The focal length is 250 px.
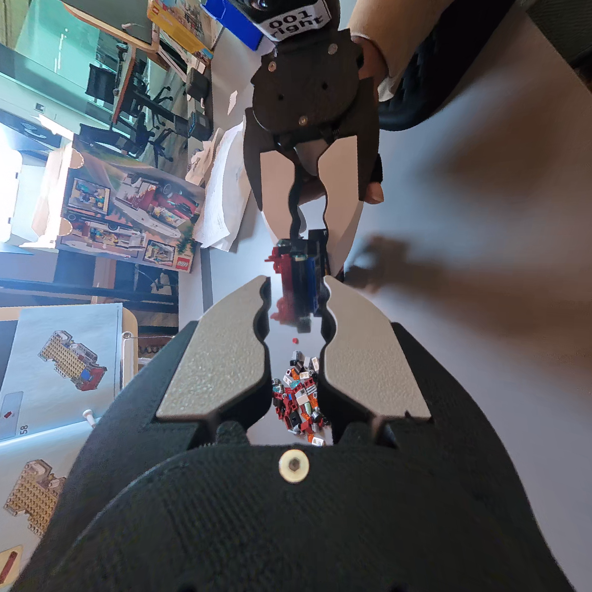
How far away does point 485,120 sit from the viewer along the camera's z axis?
221mm

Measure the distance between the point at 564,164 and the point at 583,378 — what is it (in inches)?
5.98

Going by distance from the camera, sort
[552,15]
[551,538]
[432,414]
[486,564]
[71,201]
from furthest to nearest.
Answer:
1. [71,201]
2. [552,15]
3. [551,538]
4. [432,414]
5. [486,564]

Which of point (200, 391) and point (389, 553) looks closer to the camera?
point (389, 553)

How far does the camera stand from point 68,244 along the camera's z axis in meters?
0.494

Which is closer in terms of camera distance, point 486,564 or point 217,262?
point 486,564

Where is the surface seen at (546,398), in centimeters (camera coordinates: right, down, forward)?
(17.5, 7.1, 17.4)

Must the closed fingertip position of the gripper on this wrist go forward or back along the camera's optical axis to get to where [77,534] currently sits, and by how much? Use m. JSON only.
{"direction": "back", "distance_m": 0.101}

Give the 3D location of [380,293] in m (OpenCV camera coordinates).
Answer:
(0.092, -0.002, 0.272)

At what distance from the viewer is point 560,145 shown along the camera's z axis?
184 mm

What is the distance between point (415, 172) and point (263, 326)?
25.3 cm

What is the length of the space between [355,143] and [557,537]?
0.288 m

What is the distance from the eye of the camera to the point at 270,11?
0.412ft

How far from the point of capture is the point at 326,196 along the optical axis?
0.566 feet

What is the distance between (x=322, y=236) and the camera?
0.175 metres

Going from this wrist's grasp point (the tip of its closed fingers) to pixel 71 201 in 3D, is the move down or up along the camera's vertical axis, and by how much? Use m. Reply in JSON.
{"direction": "up", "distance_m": 0.174}

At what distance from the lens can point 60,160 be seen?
553 millimetres

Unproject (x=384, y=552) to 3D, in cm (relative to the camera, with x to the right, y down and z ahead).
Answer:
(1.4, 4.1, 4.0)

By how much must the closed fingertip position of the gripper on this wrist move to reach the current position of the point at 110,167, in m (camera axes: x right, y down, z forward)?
(-0.377, -0.252, 0.361)

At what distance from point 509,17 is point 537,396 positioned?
0.318 m

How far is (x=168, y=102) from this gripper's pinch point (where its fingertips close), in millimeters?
5323

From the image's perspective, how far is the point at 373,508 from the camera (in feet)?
0.145

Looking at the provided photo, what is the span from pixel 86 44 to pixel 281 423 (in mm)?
6887

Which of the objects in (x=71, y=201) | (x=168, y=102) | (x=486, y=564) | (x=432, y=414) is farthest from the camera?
(x=168, y=102)

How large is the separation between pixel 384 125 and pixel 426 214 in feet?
0.402

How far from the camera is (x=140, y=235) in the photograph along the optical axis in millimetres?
565

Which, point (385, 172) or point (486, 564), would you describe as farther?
point (385, 172)
